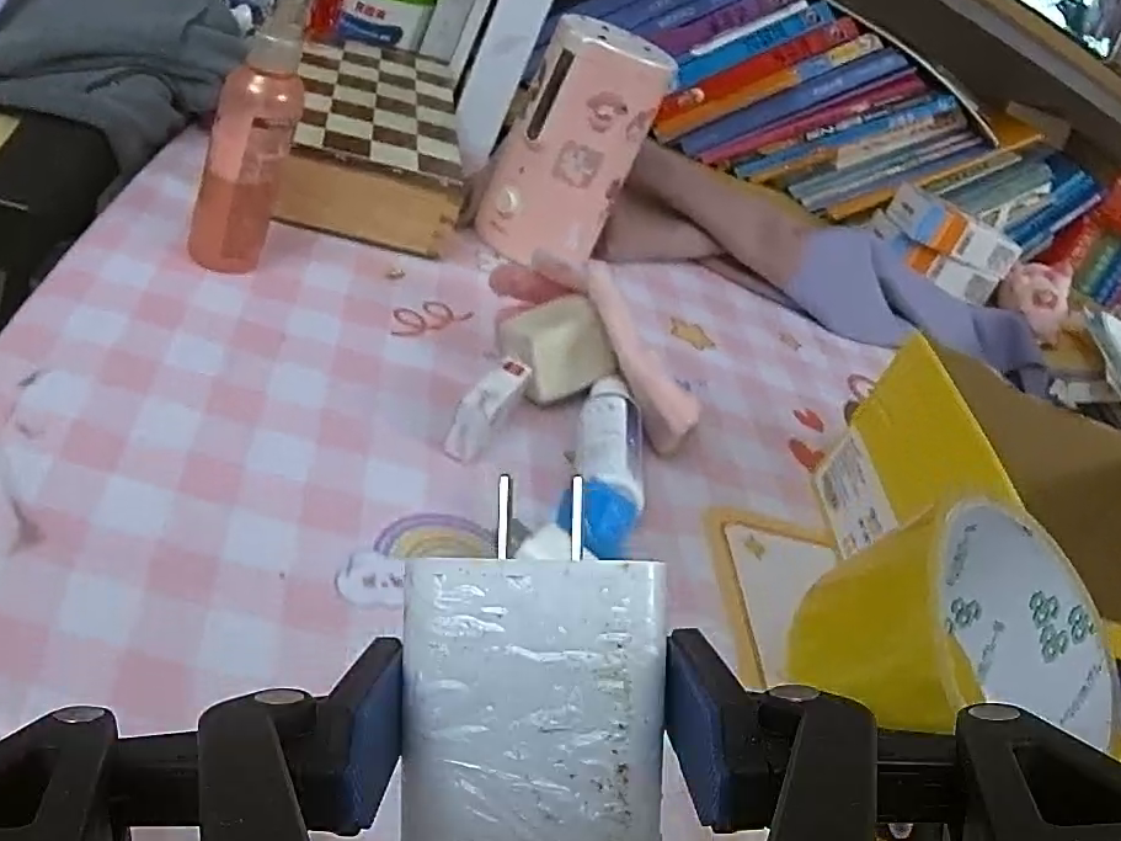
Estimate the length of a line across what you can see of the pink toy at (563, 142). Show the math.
Actual size: about 8.2 cm
Endpoints: (516, 121), (628, 173)
Apparent size = sqrt((628 - 516)^2 + (173 - 121)^2) = 123 px
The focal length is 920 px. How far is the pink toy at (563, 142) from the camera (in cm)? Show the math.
Depth = focal length * actual size / apparent size = 920 * 8.2 / 123 = 61.3 cm
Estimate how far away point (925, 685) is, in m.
0.162
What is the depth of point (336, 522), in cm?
37.8
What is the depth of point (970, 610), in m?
0.232
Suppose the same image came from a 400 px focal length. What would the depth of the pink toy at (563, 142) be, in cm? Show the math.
Depth = focal length * actual size / apparent size = 400 * 8.2 / 123 = 26.7 cm
